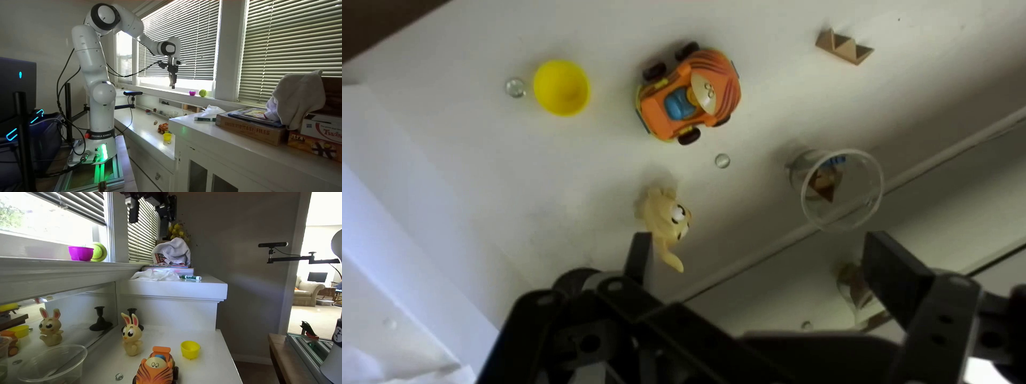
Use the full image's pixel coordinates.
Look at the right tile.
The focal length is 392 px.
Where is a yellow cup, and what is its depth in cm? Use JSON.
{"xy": [562, 89], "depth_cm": 44.8}
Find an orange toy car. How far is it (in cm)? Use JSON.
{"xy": [689, 96], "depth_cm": 42.5}
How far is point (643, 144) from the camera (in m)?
0.49
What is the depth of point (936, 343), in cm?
8.4
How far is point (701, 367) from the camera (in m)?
0.08
